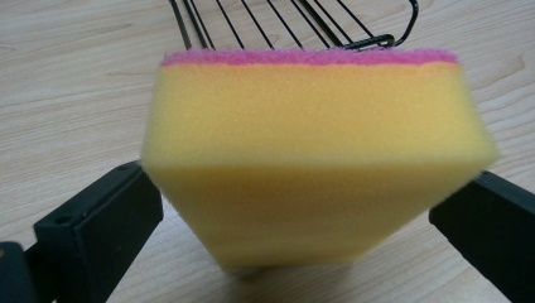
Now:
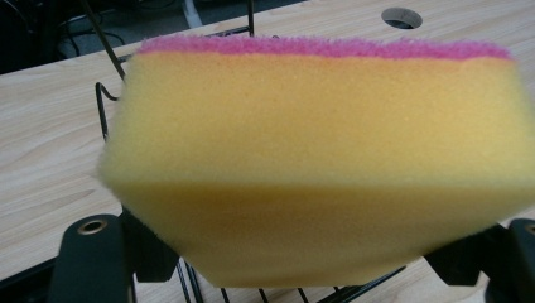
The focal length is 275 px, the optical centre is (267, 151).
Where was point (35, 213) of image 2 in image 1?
[84, 35]
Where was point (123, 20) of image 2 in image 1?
out of view
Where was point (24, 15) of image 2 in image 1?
out of view
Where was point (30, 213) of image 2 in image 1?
[80, 35]
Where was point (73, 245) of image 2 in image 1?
on the gripper
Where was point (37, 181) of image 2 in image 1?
[83, 16]
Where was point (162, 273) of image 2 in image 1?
on the gripper
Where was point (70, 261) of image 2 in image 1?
on the gripper
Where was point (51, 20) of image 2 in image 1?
out of view
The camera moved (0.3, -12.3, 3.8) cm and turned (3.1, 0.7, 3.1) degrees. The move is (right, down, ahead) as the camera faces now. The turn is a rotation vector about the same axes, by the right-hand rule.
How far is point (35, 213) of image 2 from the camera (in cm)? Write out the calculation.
In image 1: (84, 35)
Lens distortion: small
With the camera's turn undone = (84, 35) rotated by (-3.1, -0.7, -3.1) degrees = (77, 61)
Shift in y = 61 - 213 = -152 px
Pixels from centre = 61 - 151 = -90 px
Depth = (focal length * move down - pixels from centre * move ahead) / shift = (275 * (-12.3) - (-90) * 3.8) / (-152) = (-3382.5 - (-342)) / (-152) = -3040.5 / (-152) = 20.0 cm
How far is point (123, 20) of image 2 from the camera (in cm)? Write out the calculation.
In image 1: out of view, so can't triangulate
Depth by eye: about 154.9 cm
